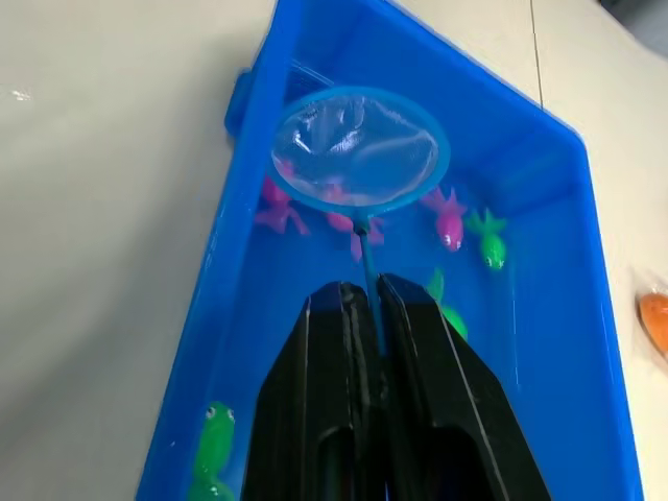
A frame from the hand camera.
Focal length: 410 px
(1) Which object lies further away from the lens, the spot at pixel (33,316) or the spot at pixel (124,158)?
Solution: The spot at pixel (124,158).
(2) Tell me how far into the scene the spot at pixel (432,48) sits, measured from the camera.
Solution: Approximately 7.6 inches.
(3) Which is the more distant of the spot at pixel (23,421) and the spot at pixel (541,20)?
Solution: The spot at pixel (541,20).
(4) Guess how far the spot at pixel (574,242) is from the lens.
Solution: Approximately 8.6 inches.
